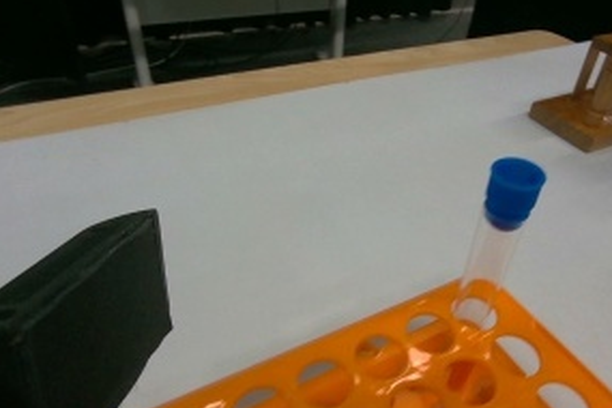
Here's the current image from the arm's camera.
[request] If the camera pans left, will the orange rack at x=417, y=389 drift toward the middle of the frame?
[reply] no
[request] Placing a thin print of this photo face down on a lightbox and looking down through the paper, which side would the orange rack at x=417, y=389 appear on: right or left?
[reply] left
